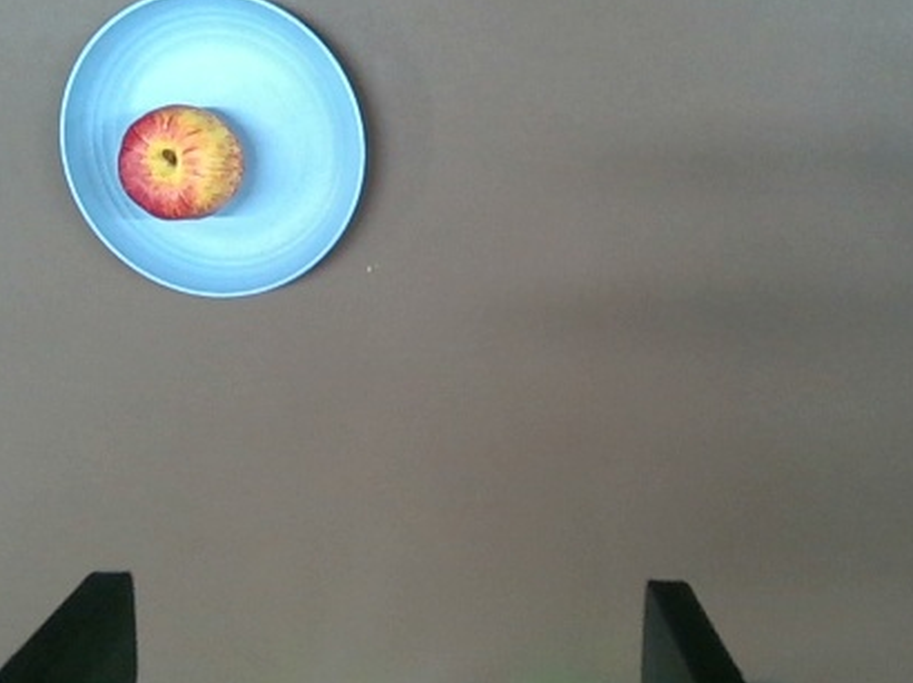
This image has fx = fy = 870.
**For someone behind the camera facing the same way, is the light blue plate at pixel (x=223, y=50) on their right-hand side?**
no

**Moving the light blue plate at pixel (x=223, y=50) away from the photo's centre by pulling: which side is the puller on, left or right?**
left

